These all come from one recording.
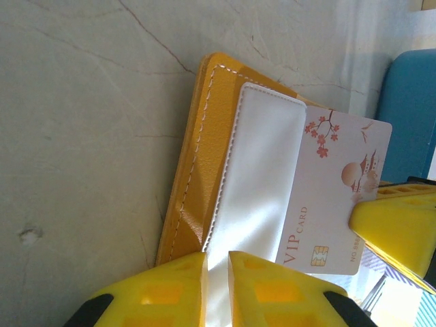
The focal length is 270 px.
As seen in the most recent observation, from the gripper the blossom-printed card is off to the right.
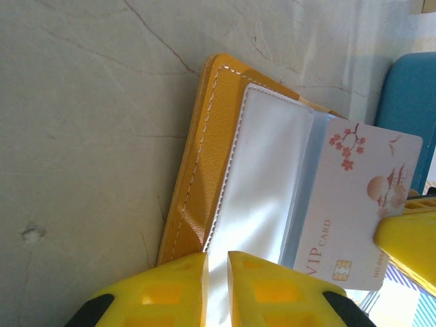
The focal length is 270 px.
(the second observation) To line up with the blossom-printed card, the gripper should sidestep right.
